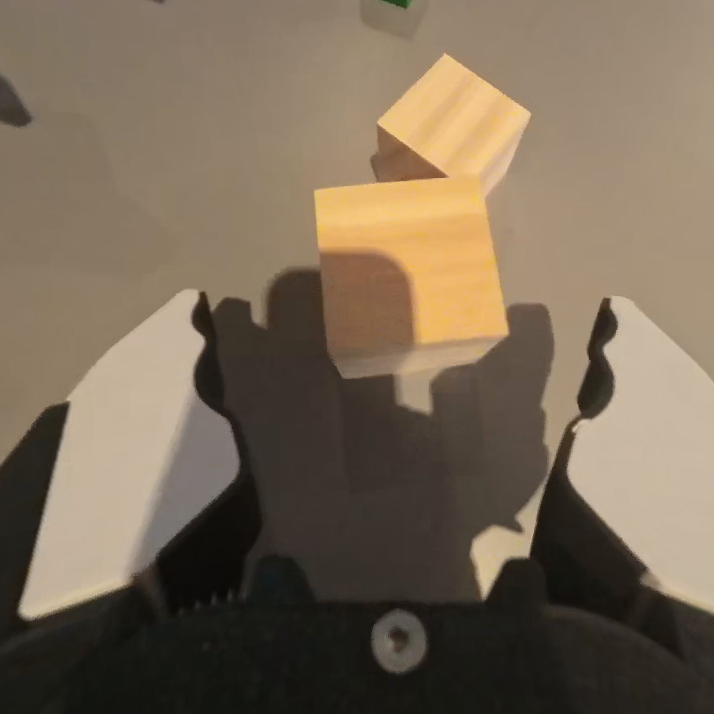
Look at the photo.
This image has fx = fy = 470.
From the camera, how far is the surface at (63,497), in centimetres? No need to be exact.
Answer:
7 centimetres
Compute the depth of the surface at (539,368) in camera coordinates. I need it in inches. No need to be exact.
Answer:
7 inches
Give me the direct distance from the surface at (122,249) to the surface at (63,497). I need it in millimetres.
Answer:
143 millimetres
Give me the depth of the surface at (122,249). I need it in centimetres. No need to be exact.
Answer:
19 centimetres
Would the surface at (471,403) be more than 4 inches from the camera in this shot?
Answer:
yes
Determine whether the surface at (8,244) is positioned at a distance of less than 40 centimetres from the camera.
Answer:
yes
